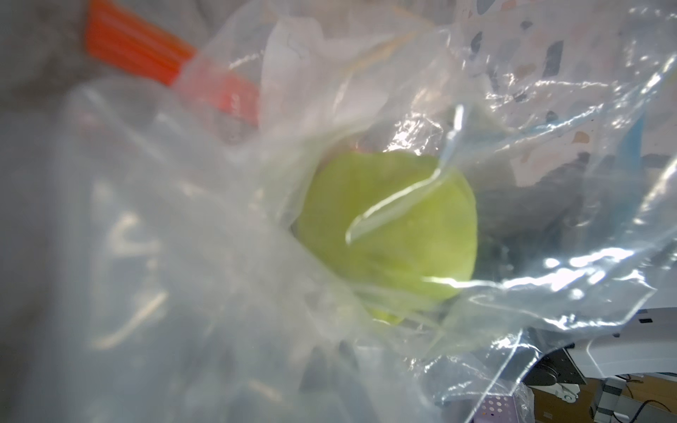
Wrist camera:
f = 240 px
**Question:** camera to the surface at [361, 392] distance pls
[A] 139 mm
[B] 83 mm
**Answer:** A

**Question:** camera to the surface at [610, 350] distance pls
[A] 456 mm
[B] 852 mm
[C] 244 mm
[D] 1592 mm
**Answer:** C

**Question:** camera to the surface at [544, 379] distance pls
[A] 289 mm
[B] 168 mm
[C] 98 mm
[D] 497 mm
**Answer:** A

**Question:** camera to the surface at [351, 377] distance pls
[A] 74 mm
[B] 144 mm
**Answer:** A

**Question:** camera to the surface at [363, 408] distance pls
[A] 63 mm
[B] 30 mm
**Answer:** A

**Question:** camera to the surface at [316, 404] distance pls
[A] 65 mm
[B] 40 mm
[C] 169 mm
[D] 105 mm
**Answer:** A

